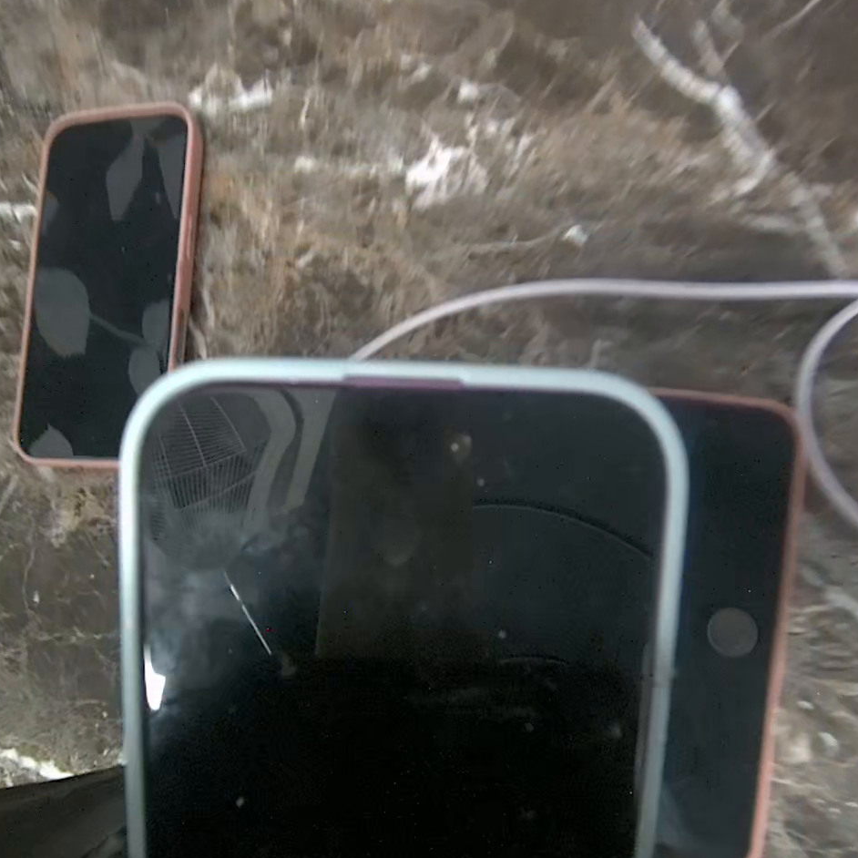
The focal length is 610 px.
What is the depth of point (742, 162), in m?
0.231
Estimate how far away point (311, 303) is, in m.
0.257
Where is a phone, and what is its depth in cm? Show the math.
Location: (115, 226)
Edge pixels: (89, 464), (128, 107)
Size in pixels = √((128 - 89)² + (464 - 107)²) = 359 px
Real size ≈ 15.3 cm
Distance from the camera = focal length × real size / size in pixels = 610 × 15.3 / 359 = 26.0 cm
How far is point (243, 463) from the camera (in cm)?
8.2
